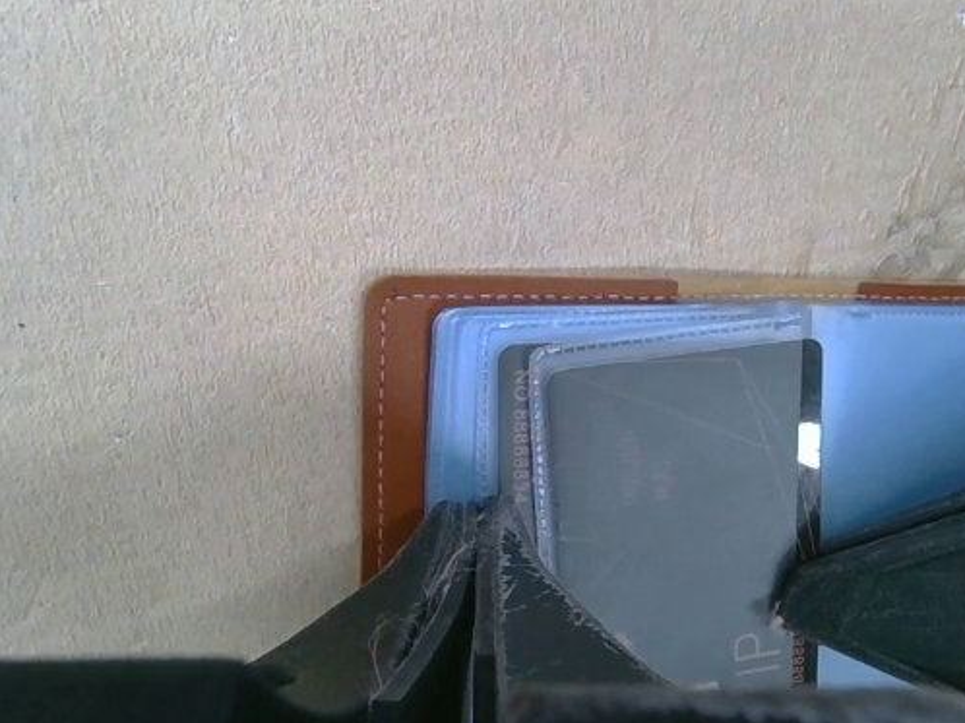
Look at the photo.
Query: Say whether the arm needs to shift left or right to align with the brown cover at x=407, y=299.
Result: It's left for the brown cover at x=407, y=299.
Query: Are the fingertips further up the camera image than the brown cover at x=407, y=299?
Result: No.
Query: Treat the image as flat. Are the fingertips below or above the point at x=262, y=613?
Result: The fingertips appear above the point at x=262, y=613 in the image.
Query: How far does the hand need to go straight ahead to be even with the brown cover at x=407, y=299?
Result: About 2.5 centimeters along the axis.
